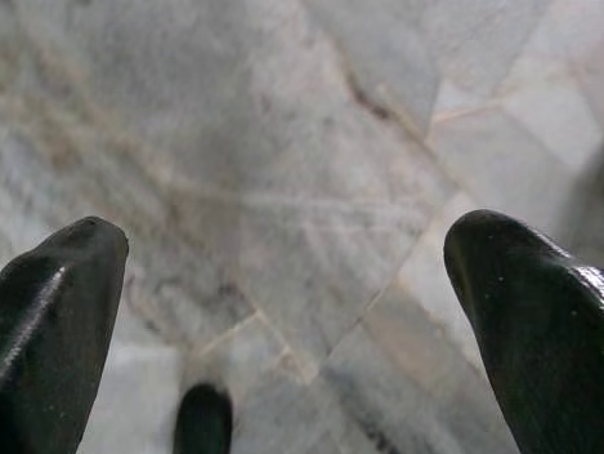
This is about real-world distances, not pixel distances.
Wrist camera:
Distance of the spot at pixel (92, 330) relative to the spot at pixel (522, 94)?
76.8cm
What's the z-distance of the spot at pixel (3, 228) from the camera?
63.8cm
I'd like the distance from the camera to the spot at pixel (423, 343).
69.0cm
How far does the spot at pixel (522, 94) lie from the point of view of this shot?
74.3cm
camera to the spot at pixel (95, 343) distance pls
8.2cm
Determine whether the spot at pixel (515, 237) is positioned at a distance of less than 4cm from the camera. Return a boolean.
false
